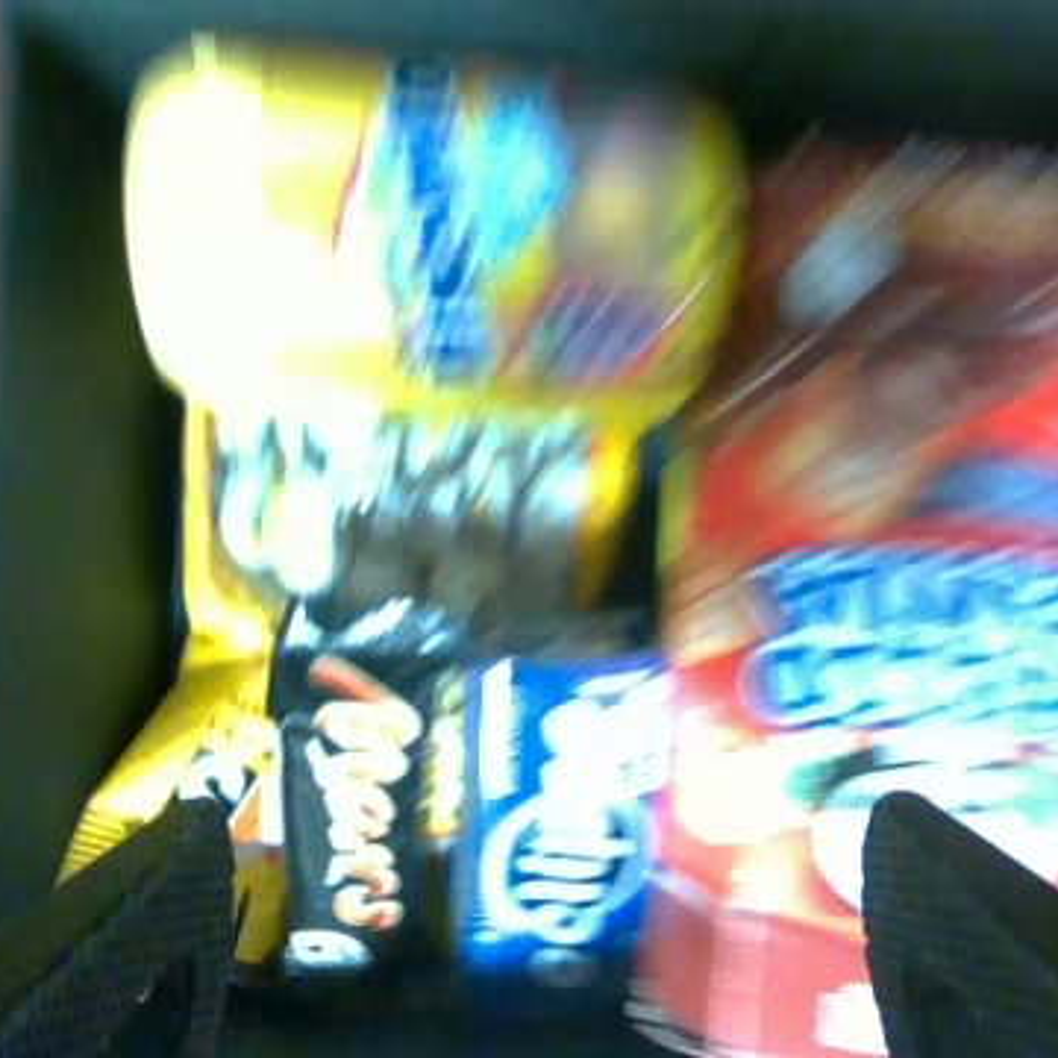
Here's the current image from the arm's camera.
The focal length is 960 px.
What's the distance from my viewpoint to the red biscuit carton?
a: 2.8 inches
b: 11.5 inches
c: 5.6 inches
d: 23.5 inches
c

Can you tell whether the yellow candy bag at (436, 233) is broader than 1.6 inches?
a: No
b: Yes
b

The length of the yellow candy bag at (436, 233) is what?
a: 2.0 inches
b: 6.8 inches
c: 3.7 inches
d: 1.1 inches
c

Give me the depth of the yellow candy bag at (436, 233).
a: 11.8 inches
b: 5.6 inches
b

